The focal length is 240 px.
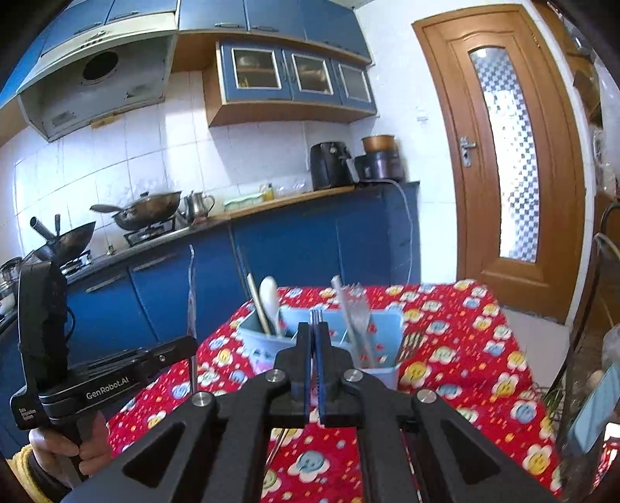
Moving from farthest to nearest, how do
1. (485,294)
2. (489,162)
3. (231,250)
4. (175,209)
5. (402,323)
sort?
(489,162) > (175,209) > (231,250) > (485,294) > (402,323)

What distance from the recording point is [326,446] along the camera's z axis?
0.191 meters

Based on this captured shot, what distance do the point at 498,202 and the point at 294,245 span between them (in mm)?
1172

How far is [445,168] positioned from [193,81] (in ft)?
5.284

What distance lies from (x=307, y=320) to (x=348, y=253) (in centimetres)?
87.4

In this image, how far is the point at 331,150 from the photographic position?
1.246 meters

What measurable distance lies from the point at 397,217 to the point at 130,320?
1421 mm

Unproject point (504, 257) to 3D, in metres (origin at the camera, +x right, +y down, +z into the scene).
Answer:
(1.170, 0.008, 1.086)

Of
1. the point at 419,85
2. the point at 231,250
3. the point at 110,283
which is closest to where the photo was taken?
the point at 110,283

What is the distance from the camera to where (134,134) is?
0.890 meters

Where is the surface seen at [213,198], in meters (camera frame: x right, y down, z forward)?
(-0.491, -0.277, 1.131)

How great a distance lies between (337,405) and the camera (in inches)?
2.59

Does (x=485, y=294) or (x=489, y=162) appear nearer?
(x=485, y=294)

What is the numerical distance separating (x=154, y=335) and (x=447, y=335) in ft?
2.753

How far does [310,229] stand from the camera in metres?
0.990

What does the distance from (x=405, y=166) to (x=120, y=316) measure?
175.2cm

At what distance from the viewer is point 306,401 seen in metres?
0.068

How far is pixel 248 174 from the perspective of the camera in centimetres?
131.1

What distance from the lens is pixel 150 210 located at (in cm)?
74.2

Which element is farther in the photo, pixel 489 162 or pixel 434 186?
pixel 434 186

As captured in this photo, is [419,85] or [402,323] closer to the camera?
[402,323]

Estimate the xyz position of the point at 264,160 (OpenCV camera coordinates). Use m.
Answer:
(-0.272, -0.558, 1.358)

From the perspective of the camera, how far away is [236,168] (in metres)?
1.267
